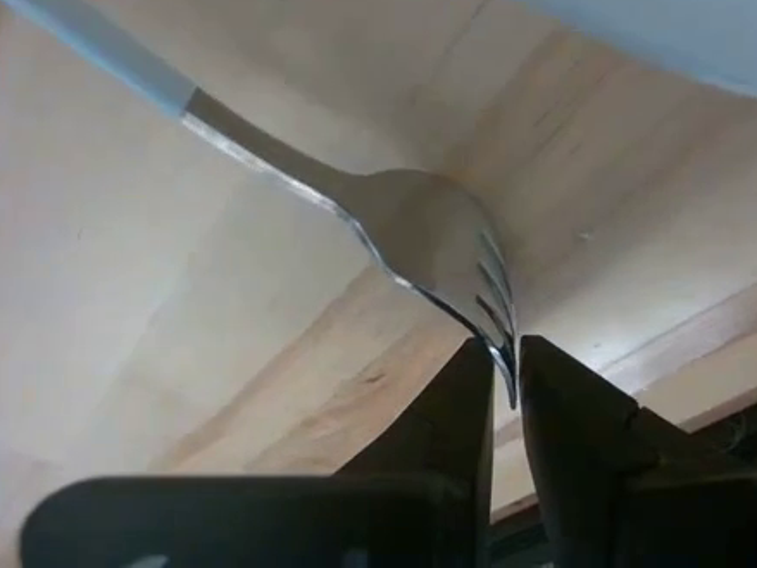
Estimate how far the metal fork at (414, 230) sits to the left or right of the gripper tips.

left 16 mm

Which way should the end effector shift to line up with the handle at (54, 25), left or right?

left

